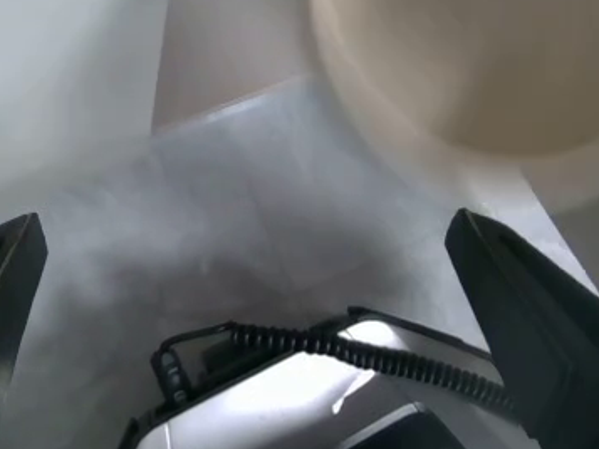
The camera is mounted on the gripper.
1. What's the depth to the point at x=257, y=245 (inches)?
Approximately 27.4 inches.
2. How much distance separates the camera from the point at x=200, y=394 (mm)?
Approximately 439 millimeters.
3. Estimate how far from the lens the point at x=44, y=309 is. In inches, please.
Approximately 23.9 inches.
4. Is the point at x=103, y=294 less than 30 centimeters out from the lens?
No.
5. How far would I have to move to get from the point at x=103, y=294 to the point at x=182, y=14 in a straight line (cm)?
Approximately 33.0 centimeters.
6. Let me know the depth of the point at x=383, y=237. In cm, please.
Approximately 75.4 centimeters.
